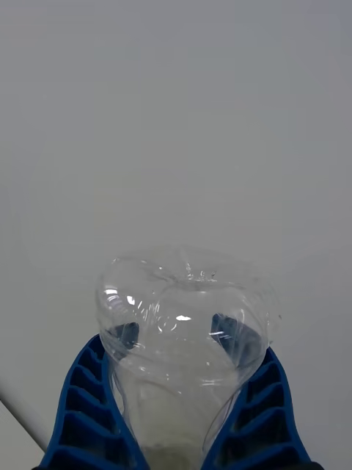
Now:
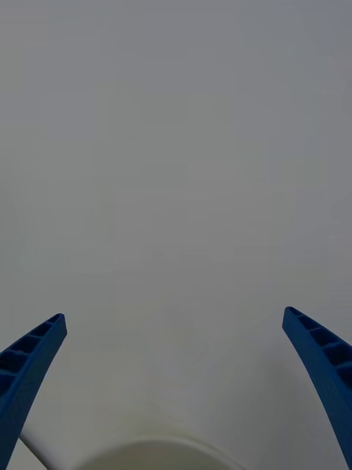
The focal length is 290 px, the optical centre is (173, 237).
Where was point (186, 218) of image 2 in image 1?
[208, 221]
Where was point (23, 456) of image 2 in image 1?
[27, 446]
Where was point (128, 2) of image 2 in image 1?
out of view
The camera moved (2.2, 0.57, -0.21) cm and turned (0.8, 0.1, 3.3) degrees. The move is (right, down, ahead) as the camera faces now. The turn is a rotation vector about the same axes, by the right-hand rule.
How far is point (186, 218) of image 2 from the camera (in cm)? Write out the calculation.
In image 1: (208, 221)
Lens distortion: small
Without the rotation = (208, 221) rotated by (-0.8, -0.1, -3.3) degrees = (207, 223)
Parallax in x = 207 − 186 = 21 px
Pixels from centre = 207 − 173 = 34 px
Depth = (focal length × move right − pixels from centre × move ahead) / parallax = (290 × 2.2 − 34 × (-0.21)) / 21 = (638 − (-7.14)) / 21 = 645.14 / 21 = 30.7 cm
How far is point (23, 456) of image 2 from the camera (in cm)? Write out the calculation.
In image 1: (27, 446)
Lens distortion: too large to triangulate
Depth ≈ 42.8 cm
